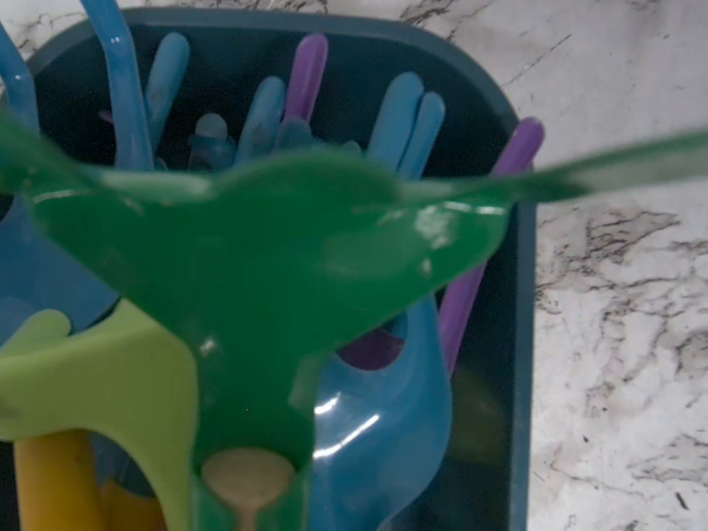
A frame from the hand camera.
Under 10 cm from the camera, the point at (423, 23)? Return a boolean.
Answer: False
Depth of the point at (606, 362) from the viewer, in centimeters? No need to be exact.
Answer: ~23 cm
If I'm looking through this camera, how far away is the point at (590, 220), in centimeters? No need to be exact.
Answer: ~24 cm
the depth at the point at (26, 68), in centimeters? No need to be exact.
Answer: ~13 cm
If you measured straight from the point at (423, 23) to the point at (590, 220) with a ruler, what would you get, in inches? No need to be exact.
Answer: ~4 in
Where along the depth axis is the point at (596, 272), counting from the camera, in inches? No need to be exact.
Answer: ~9 in
